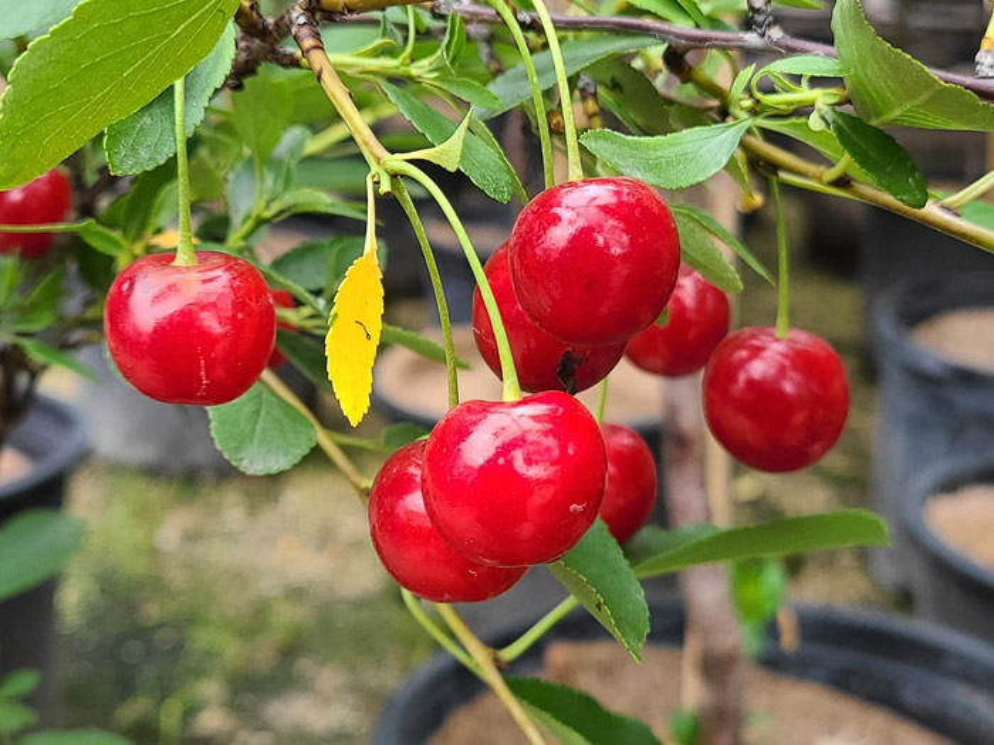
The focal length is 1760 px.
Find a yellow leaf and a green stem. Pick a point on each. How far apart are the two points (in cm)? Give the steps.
Yellow leaf: pixel (355, 335), depth ~ 19.2 cm
Green stem: pixel (476, 273), depth ~ 18.9 cm
Difference in the image plane ~ 1.5 cm
Depth difference = 19.2 - 18.9 = 0.3 cm
Straight-line distance = sqrt(difference in the image plane**2 + depth difference**2) = sqrt(1.5**2 + 0.3**2) = 1.5 cm
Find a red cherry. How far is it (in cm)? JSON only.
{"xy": [514, 478], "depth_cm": 19.0}
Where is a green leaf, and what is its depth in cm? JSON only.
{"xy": [774, 541], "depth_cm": 27.3}
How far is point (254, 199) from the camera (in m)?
0.285
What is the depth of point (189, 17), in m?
0.195
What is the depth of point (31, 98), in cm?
19.3
